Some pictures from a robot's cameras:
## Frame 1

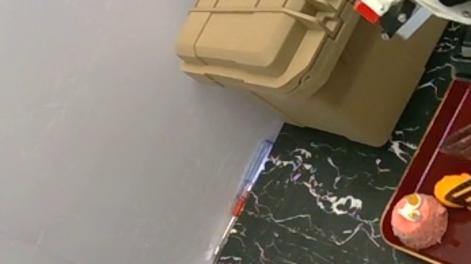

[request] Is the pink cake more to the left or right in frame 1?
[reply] right
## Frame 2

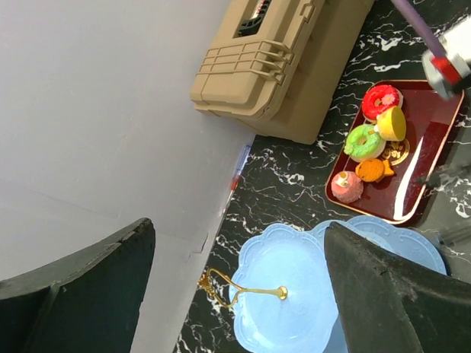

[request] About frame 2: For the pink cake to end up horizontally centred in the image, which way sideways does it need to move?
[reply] left
